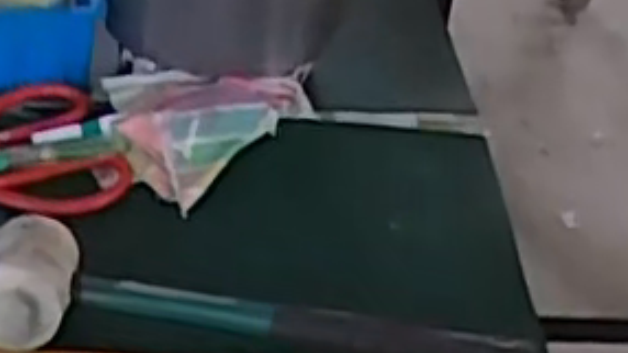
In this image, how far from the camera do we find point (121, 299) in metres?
0.62

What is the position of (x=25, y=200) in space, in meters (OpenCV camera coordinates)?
(-0.158, 0.013, 0.692)

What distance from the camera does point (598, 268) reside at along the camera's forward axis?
66.22 inches

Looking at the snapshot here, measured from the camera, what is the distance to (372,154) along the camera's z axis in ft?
2.48

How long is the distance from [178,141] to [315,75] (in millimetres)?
99

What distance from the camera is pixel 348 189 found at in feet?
2.36

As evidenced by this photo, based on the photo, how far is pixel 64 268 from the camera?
2.015 ft

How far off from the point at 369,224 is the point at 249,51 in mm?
133

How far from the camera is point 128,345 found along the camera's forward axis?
2.029 feet

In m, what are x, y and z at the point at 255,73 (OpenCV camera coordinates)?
(-0.036, -0.063, 0.775)

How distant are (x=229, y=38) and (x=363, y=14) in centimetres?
9.0

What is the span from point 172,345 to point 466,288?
0.18m

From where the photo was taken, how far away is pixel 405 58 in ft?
2.70

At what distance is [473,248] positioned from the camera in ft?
2.41

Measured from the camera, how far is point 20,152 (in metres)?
0.71

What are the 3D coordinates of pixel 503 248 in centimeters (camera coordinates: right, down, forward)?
(11.0, 4.2, 74.1)
